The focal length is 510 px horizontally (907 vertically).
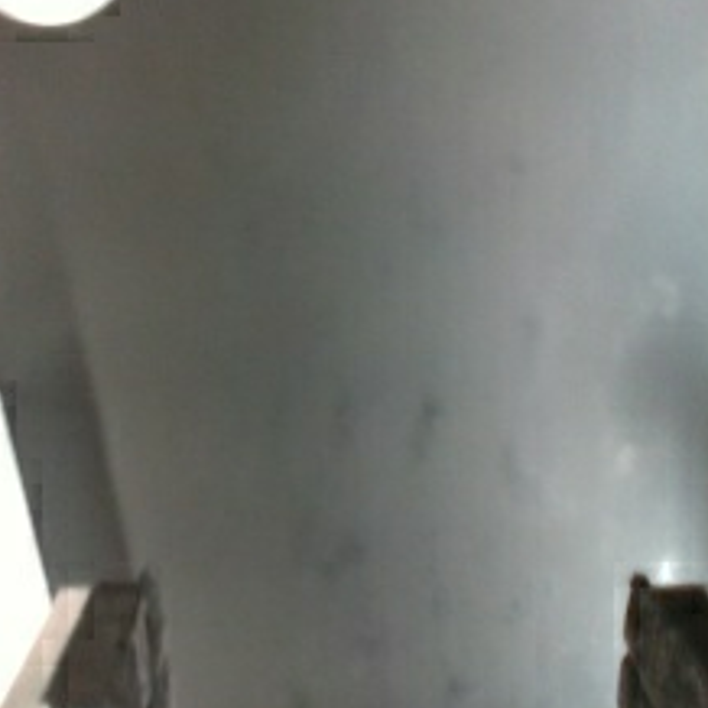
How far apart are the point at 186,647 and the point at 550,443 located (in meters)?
0.146

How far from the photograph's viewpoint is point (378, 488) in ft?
0.625

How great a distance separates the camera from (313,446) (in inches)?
7.37

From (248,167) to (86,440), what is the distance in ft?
0.271

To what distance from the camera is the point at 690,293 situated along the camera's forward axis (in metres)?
0.177

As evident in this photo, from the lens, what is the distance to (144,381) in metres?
0.183

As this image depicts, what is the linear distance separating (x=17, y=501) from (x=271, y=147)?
12.0cm

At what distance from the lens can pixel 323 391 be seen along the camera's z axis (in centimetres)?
18.3

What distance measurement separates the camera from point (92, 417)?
0.185m

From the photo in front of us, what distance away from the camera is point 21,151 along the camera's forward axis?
6.61 inches

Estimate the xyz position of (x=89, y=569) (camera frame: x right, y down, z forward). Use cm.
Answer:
(-10.0, 4.6, 19.6)

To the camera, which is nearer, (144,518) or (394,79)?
(394,79)

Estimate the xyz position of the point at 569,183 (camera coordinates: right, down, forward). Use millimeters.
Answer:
(72, -32, 170)

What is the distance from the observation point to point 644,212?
17.2 cm

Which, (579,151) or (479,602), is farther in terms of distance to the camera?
(479,602)

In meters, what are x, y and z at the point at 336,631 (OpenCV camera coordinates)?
(-0.007, 0.061, 0.201)

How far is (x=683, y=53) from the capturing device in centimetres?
16.3

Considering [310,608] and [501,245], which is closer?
[501,245]

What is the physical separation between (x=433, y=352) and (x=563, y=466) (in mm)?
55

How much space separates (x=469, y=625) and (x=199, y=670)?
107mm

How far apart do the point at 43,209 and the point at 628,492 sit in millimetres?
213
